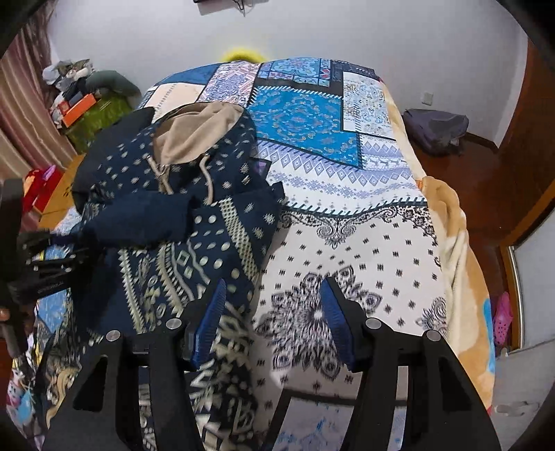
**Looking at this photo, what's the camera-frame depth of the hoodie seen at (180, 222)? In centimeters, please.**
21.8

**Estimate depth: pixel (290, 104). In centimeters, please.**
42.9

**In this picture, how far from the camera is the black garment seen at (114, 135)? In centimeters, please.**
34.9

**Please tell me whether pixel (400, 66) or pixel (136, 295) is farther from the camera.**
pixel (400, 66)

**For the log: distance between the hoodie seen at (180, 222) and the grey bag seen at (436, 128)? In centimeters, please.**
135.1

